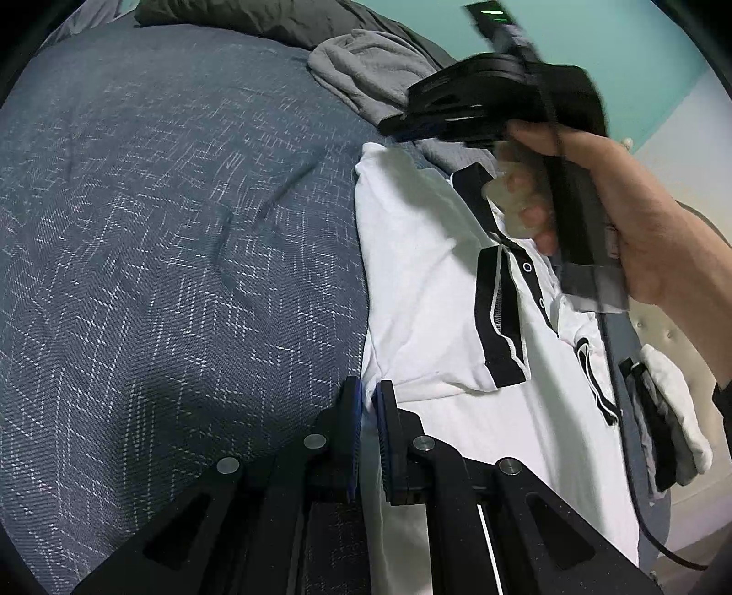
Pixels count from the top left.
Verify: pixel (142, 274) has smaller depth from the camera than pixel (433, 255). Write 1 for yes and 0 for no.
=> 1
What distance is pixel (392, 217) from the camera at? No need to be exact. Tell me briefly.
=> Looks like 19 cm.
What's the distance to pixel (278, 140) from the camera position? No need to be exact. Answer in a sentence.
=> The camera is 18 cm from pixel (278, 140).
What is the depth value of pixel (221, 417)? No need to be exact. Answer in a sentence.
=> The camera is 8 cm from pixel (221, 417).
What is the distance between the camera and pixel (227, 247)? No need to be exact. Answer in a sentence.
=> I'd estimate 11 cm.
